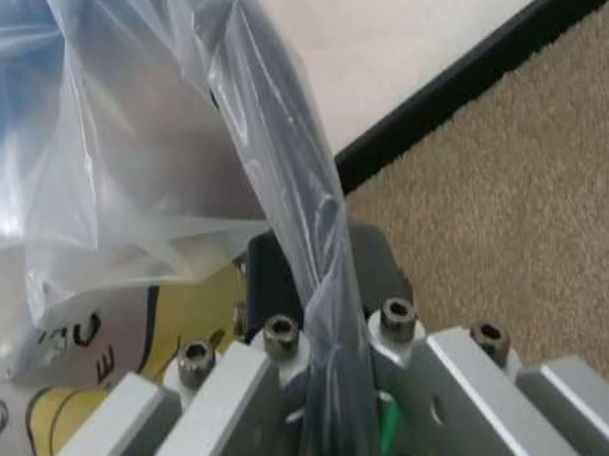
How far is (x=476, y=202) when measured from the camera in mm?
461

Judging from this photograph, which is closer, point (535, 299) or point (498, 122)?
point (535, 299)

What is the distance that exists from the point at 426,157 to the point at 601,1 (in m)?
0.210

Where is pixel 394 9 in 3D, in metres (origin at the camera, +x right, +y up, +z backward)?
(0.087, 0.162, -0.423)

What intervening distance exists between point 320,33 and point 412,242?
7.72 inches

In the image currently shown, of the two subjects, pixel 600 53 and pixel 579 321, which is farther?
pixel 600 53

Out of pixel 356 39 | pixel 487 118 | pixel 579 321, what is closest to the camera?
pixel 579 321

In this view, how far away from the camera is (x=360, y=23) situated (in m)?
0.423

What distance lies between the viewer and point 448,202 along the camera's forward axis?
1.558ft

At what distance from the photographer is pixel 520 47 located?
1.580ft

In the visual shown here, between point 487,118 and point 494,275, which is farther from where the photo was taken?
point 487,118

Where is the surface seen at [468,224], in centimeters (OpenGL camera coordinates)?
(16.7, 0.3, -45.6)

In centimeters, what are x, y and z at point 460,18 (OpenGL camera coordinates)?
(16.0, 16.2, -45.0)

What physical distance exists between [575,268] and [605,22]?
21.4 cm

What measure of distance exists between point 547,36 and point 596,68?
0.178 ft

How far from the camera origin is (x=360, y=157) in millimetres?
513

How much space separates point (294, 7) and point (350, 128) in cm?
13.7

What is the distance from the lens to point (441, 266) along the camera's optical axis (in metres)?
0.452

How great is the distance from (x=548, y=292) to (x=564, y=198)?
7.3 cm

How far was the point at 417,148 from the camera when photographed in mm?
517

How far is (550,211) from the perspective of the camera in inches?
16.59

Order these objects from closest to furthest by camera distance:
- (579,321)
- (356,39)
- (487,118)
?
(579,321) → (356,39) → (487,118)

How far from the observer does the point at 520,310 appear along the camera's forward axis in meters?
0.402
